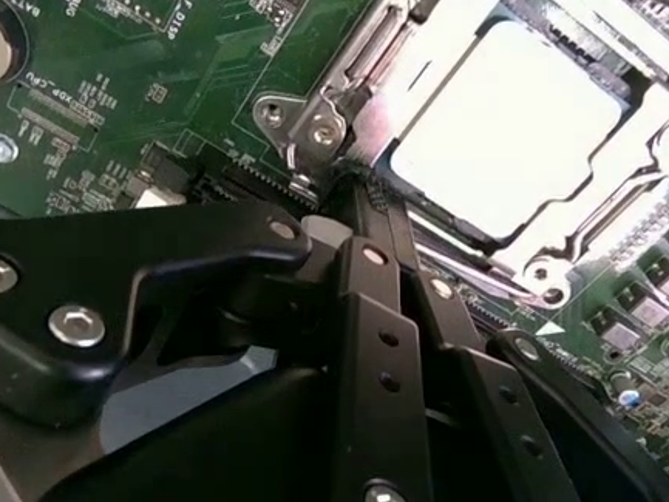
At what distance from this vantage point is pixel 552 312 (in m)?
0.18

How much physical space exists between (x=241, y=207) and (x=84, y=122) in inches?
2.55

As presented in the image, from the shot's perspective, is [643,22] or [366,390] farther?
[643,22]

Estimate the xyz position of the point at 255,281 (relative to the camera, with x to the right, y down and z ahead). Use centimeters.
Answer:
(-1.4, 0.5, 10.6)

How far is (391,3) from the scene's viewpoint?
0.431 feet

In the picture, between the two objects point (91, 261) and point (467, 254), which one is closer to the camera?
point (91, 261)

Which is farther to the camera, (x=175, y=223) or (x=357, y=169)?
(x=357, y=169)

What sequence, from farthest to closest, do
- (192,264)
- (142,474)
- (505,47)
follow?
(505,47) → (192,264) → (142,474)

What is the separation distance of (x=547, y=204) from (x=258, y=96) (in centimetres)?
7.7

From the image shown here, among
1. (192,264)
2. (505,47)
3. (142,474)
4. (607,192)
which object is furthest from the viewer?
(607,192)

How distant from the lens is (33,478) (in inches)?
2.57

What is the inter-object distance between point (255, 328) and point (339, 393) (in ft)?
0.11

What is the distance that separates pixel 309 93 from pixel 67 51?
0.06 metres

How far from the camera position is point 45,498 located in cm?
6.1

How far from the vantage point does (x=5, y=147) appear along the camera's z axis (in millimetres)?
153

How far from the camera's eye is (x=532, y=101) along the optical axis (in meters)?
0.14

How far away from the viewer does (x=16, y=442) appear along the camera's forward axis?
0.223 ft

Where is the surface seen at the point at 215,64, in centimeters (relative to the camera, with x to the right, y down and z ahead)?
(-2.8, -4.4, 14.4)

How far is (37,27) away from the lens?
5.49 inches

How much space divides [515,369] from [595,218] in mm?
71

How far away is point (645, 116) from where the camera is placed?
0.466 feet

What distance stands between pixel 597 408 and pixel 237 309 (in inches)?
2.63

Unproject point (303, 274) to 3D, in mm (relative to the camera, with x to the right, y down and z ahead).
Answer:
(-6, 4, 112)
